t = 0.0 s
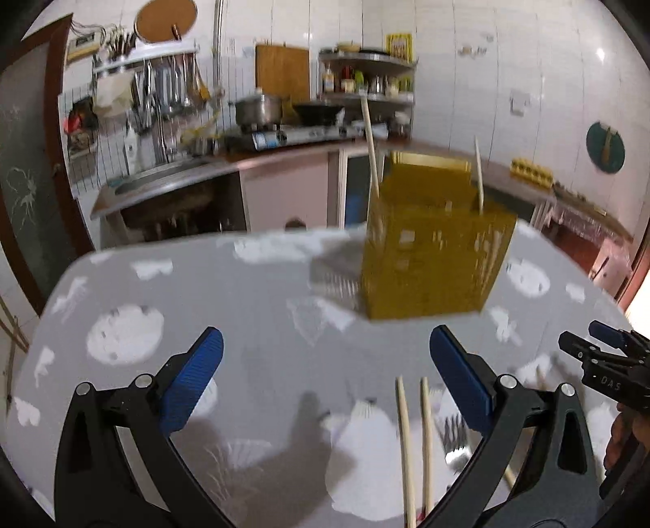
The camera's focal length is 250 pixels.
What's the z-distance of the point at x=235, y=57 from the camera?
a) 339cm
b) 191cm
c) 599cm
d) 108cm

d

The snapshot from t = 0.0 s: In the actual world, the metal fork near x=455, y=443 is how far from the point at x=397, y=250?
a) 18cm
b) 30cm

a

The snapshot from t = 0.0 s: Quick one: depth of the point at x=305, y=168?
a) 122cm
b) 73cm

a

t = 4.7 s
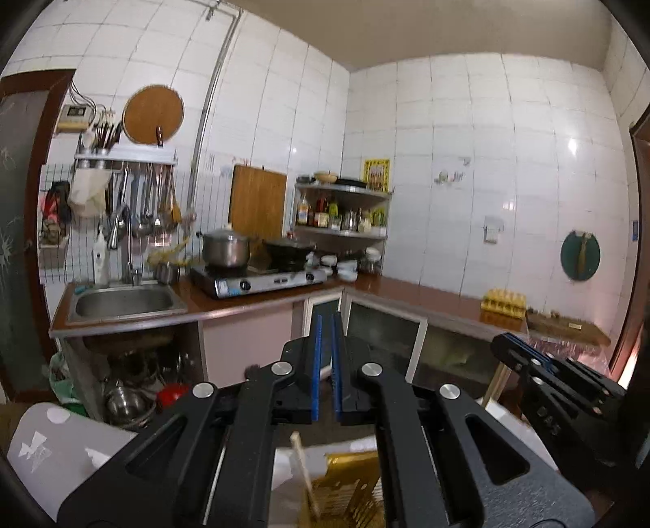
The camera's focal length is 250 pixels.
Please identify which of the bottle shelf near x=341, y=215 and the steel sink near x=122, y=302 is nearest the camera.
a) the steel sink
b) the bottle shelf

a

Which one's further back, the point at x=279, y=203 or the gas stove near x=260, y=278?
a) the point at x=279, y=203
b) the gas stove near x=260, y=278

a

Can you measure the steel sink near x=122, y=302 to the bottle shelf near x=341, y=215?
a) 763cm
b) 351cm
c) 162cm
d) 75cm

c

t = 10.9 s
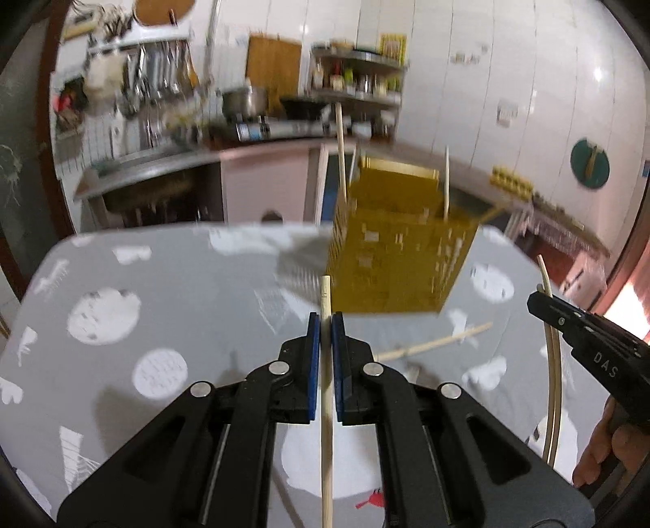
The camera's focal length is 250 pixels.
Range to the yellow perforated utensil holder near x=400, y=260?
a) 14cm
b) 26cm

b

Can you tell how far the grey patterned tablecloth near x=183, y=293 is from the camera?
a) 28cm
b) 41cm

a

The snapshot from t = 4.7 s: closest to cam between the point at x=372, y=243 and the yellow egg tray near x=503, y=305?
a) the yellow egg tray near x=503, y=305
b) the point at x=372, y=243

a

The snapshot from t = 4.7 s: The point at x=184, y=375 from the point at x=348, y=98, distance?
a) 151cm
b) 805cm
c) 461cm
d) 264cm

d

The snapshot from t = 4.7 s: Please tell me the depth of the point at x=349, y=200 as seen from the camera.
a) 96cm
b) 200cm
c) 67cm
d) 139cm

b

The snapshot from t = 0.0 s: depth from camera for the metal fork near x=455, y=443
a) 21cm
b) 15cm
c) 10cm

b

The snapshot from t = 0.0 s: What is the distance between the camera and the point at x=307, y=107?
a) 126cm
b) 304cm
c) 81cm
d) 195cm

a

